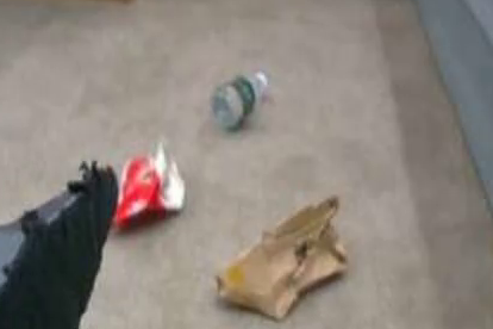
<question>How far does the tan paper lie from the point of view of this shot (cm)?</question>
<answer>76</answer>
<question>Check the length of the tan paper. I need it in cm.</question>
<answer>16</answer>
